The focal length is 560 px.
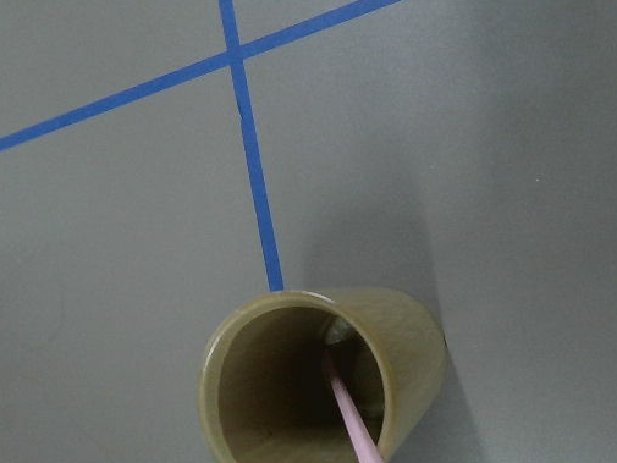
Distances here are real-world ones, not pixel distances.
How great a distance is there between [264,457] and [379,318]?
76 mm

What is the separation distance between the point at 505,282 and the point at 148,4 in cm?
31.2

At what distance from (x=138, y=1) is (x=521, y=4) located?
0.27 m

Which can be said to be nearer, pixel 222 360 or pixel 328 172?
pixel 222 360

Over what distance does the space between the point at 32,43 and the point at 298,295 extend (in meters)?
0.36

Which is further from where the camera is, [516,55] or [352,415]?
[516,55]

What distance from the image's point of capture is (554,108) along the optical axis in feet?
1.00

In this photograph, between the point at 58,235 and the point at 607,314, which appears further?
the point at 58,235

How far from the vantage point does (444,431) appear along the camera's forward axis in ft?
1.02

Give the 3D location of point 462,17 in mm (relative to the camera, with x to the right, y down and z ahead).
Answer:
(90, -125, 329)

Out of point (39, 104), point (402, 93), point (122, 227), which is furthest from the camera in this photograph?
point (39, 104)

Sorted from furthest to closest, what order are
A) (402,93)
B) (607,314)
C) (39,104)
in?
1. (39,104)
2. (402,93)
3. (607,314)

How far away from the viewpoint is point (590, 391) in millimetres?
286

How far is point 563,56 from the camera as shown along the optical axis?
306 millimetres

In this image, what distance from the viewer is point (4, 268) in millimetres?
446

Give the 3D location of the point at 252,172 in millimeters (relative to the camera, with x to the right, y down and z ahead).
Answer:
(-36, -38, 372)

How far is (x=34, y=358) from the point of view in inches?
16.82

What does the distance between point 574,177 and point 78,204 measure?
335 mm

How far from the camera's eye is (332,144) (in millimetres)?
352

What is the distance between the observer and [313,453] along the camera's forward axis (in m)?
0.25

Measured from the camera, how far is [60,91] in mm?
439

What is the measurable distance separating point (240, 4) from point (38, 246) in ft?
0.76

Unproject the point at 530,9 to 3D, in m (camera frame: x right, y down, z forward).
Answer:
(0.125, -0.125, 0.315)
